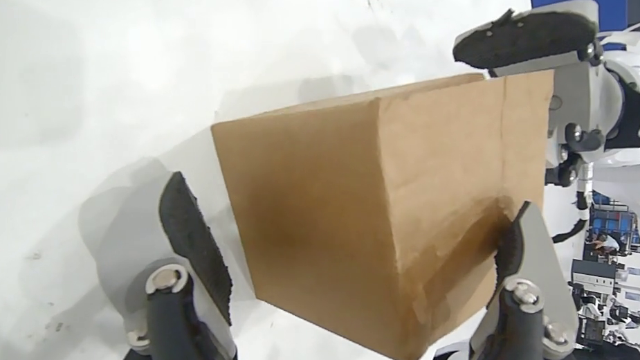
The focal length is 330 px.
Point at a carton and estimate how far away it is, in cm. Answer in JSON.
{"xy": [361, 205], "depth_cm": 8.8}
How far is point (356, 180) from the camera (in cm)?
8.6
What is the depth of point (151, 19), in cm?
11.1
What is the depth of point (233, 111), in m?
0.138
